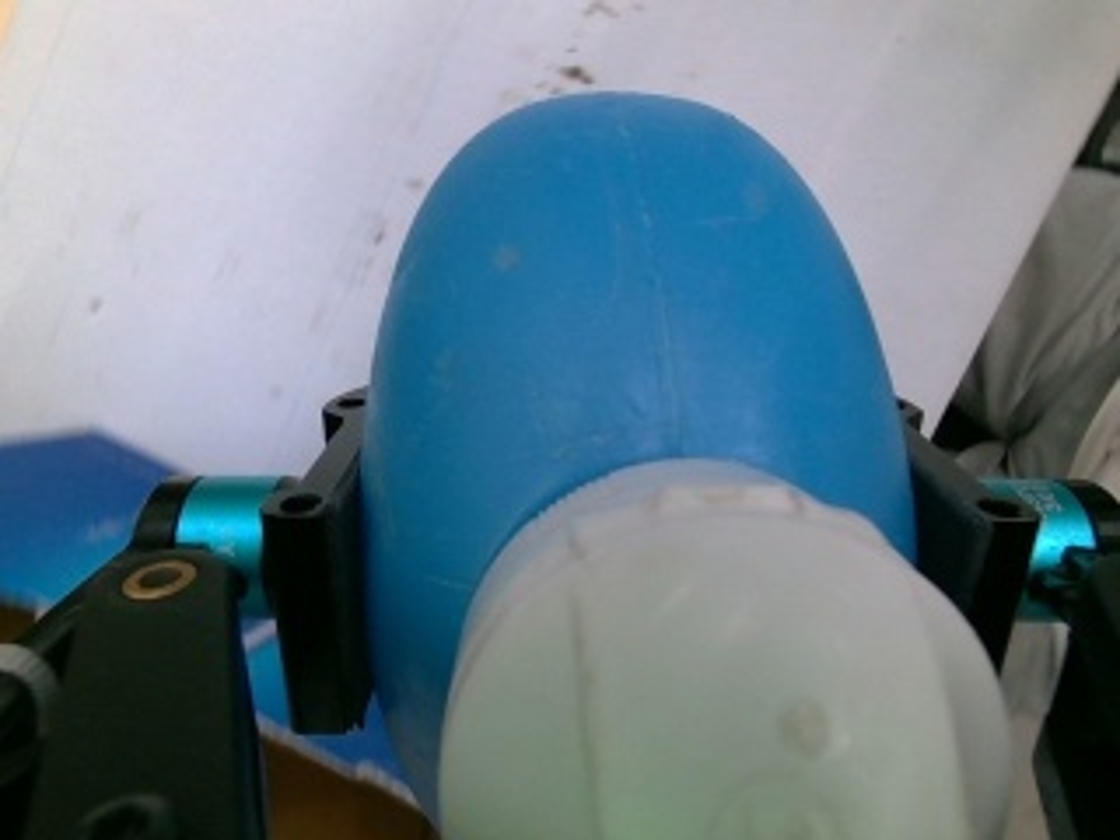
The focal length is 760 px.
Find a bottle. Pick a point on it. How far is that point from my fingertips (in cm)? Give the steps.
Where the fingertips would meet: pixel (615, 462), depth ~ 11.2 cm
Bottle: pixel (628, 421), depth ~ 8.1 cm
Ahead = object depth - fingertip depth = 8.1 - 11.2 = -3.1 cm
Right of the fingertips ~ -0.2 cm
Down from the fingertips ~ -0.6 cm
Distance = sqrt(ahead**2 + right**2 + down**2) = sqrt((-3.1)**2 + (-0.2)**2 + (-0.6)**2) = 3.2 cm
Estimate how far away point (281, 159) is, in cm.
37.3
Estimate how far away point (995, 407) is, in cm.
53.0
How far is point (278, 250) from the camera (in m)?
0.377
